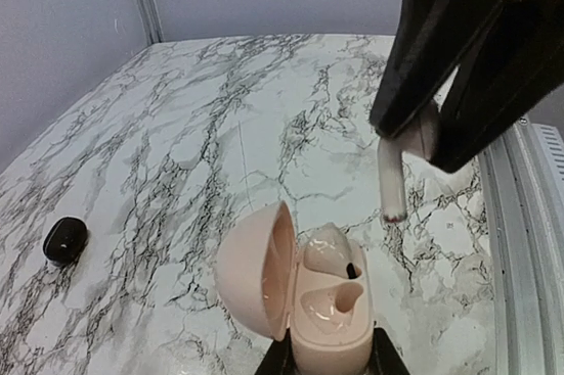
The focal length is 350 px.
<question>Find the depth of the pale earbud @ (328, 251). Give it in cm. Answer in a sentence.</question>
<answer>The distance between the lens and the pale earbud @ (328, 251) is 9.4 centimetres.</answer>
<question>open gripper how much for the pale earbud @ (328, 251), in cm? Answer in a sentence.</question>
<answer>Edge to edge, the pale earbud @ (328, 251) spans 1.3 centimetres.</answer>
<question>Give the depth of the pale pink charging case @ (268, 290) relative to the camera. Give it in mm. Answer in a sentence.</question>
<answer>From the viewpoint of this photo, the pale pink charging case @ (268, 290) is 76 millimetres away.</answer>
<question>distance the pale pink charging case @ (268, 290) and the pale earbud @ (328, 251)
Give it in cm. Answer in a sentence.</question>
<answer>The segment joining the pale pink charging case @ (268, 290) and the pale earbud @ (328, 251) has a length of 2.4 centimetres.</answer>
